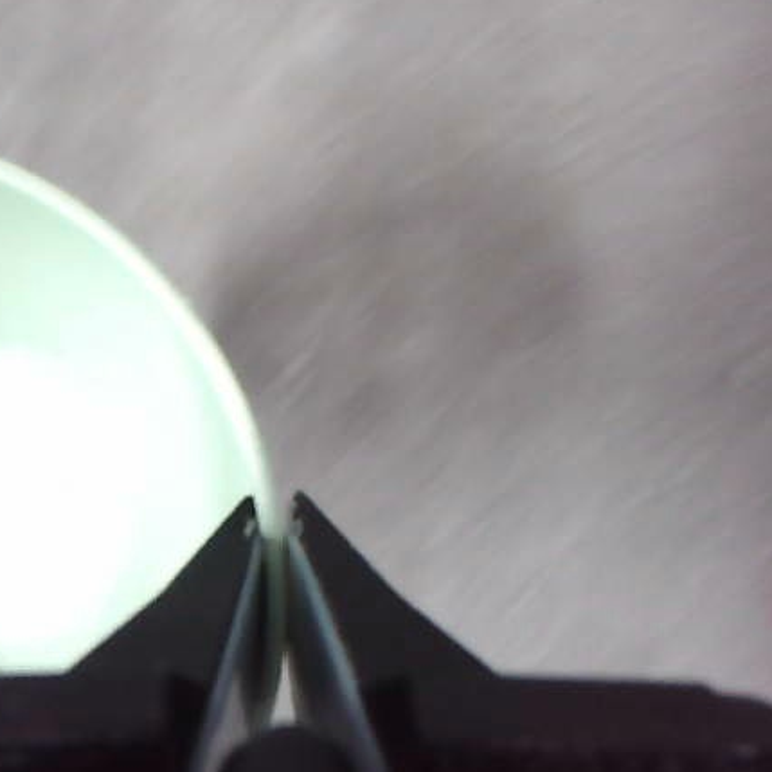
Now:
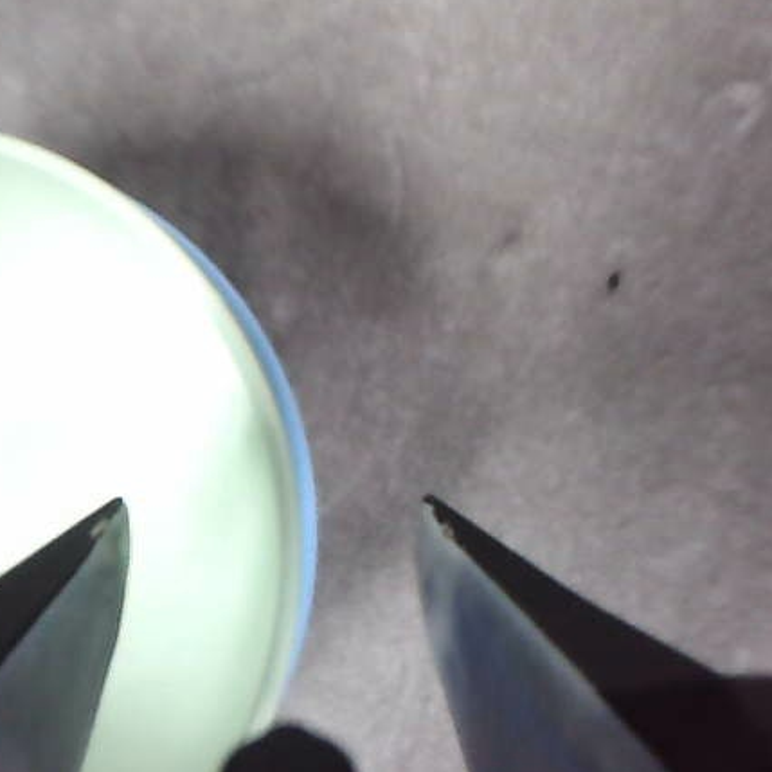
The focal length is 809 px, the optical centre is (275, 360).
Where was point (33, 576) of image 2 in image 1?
on the gripper
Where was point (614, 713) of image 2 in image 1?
on the gripper
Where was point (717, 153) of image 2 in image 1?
[292, 404]
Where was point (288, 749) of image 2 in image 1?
on the gripper
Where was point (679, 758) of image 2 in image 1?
on the gripper
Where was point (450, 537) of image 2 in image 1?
on the gripper
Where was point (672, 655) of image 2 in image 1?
on the gripper
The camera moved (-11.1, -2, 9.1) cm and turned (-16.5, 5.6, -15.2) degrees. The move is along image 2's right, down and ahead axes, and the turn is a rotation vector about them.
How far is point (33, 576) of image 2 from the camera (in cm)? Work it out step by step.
Same point in image 1: it moves with the camera, so can't triangulate
Estimated depth ≈ 10.1 cm
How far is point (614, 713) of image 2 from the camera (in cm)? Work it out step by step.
Same point in image 1: it moves with the camera, so can't triangulate
Estimated depth ≈ 7.4 cm
